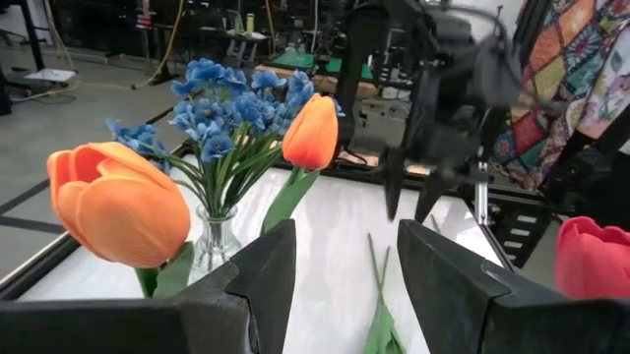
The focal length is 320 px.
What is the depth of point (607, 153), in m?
0.712
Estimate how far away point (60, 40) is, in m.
4.233
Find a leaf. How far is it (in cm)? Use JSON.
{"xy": [173, 274], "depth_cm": 12.7}
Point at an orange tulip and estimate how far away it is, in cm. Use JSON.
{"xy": [119, 205], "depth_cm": 8.5}
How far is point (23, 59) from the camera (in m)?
3.637
